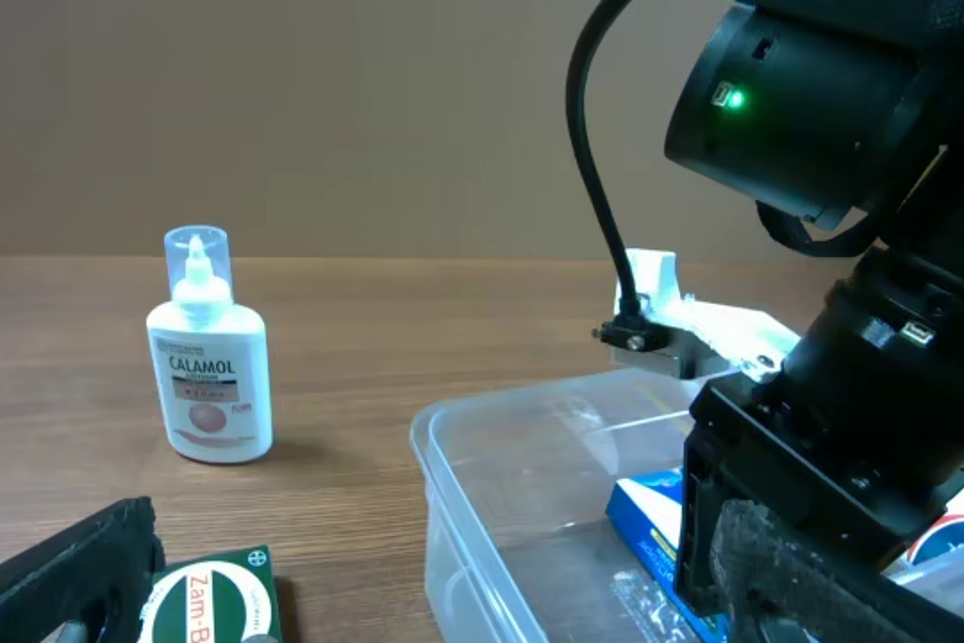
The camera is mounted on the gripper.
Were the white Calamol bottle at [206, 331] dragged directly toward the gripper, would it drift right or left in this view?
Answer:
right
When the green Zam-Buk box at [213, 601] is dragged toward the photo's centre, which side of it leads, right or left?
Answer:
right
